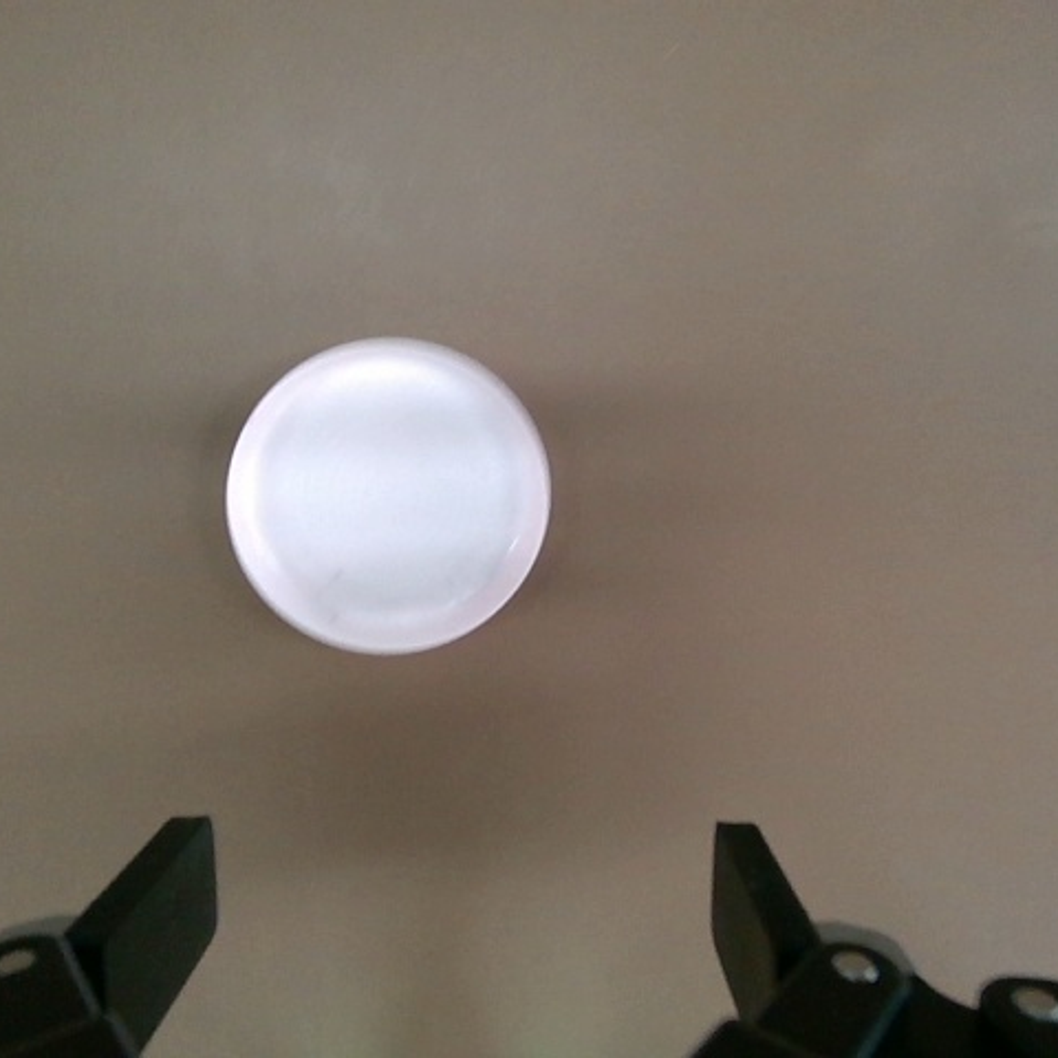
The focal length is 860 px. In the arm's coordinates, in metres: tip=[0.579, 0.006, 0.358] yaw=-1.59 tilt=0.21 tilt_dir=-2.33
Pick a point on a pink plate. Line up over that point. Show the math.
Pink plate: pixel (389, 494)
Going straight down, the gripper lands at: (410, 483)
Offset right in the picture ≈ -0.013 m
Offset up in the picture ≈ -0.006 m
Picture right, in the arm's axes = (cos(yaw), sin(yaw)) = (cos(-1.59), sin(-1.59)) = (-0.019, -1.000)
Picture up, in the arm's axes = (-sin(yaw), cos(yaw)) = (1.000, -0.019)
Move = offset right * picture right + offset up * picture up = -0.013 * (-0.019, -1.000) + (-0.006) * (1.000, -0.019) = (-0.006, 0.013) m
Target = tip + move = (0.579, 0.006) + (-0.006, 0.013) = (0.573, 0.019) m
Length of the move = sqrt((-0.006)^2 + 0.013^2) = 0.014 m
Lined up to begin with (within 0.02 m)? 0.014 < 0.02, so yes
